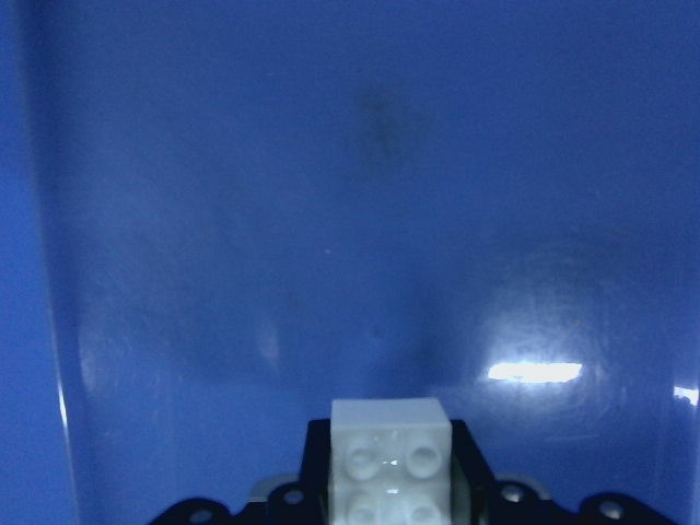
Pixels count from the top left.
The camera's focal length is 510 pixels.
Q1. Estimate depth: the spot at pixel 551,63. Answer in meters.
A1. 0.161

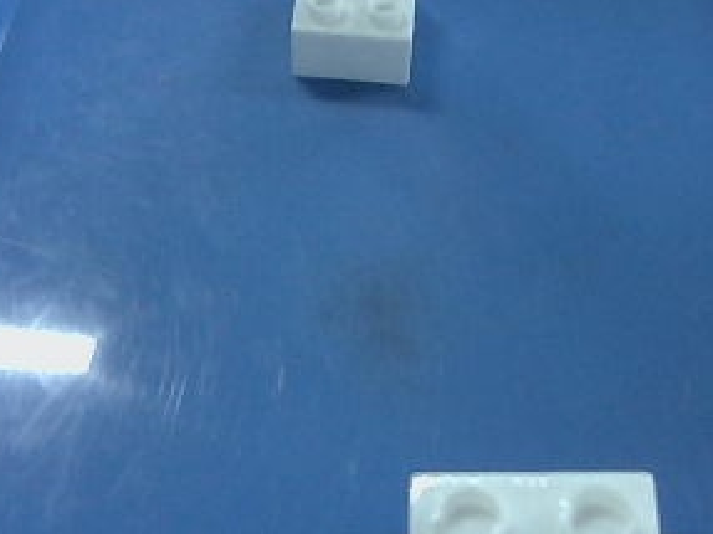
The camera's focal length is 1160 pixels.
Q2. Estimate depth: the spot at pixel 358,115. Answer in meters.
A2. 0.311

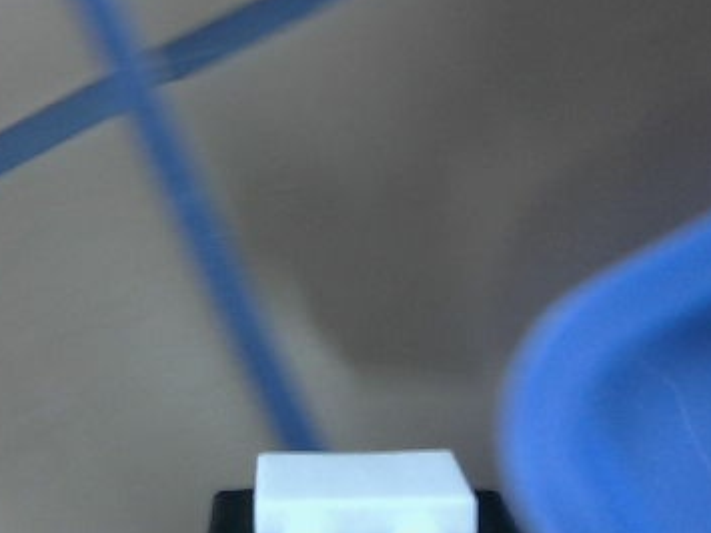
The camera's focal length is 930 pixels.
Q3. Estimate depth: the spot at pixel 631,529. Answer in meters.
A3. 0.238

